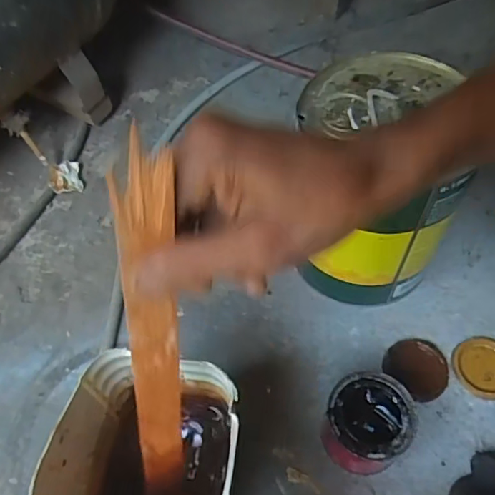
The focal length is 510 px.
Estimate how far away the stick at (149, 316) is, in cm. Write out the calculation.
Edges: (137, 127), (149, 484)
Physical size: about 19.5 cm
Size in pixels = sqrt((149 - 137)^2 + (484 - 127)^2) = 357 px
Depth = focal length * physical size / size in pixels = 510 * 19.5 / 357 = 27.9 cm
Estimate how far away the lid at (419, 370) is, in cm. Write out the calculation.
Edges: (392, 345), (444, 391)
Physical size: about 7.1 cm
Size in pixels = sqrt((444 - 392)^2 + (391 - 345)^2) = 69 px
Depth = focal length * physical size / size in pixels = 510 * 7.1 / 69 = 52.5 cm
